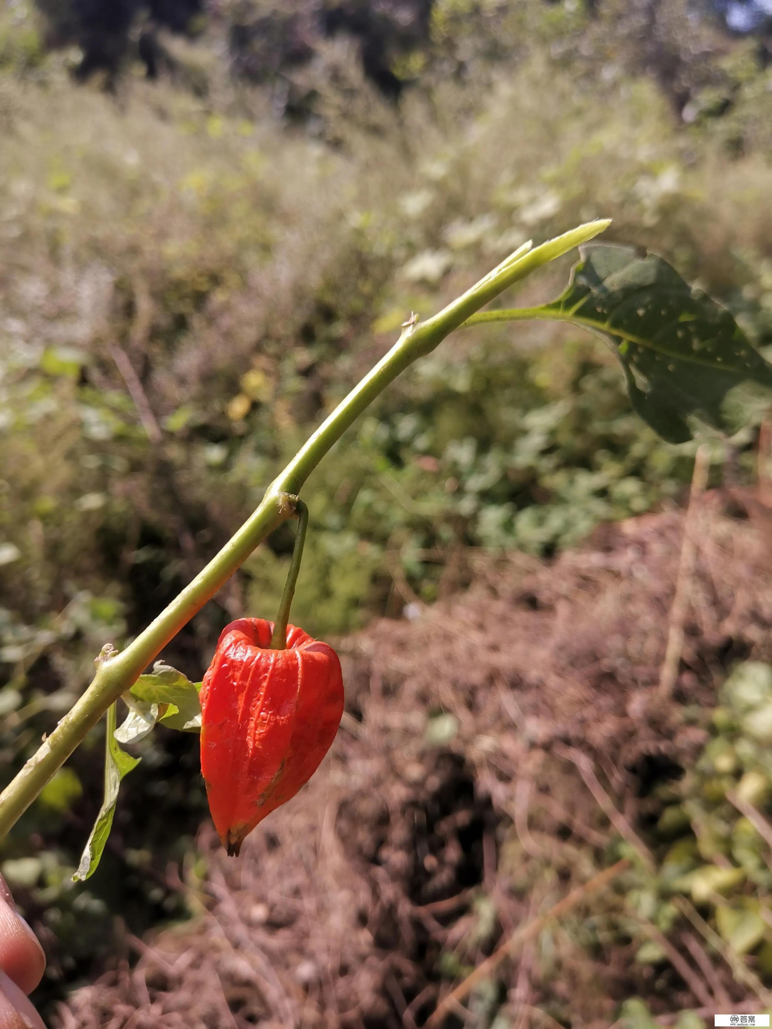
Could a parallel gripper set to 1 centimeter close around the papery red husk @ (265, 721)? no
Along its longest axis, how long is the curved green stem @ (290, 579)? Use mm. around 28 millimeters
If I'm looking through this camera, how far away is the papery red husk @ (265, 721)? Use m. Around 0.164 meters.
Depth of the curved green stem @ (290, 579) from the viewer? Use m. About 0.156 meters from the camera.
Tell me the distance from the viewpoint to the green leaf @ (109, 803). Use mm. I'd say 155 millimeters.
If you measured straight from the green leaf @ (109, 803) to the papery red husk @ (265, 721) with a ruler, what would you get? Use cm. That's roughly 3.1 centimeters.
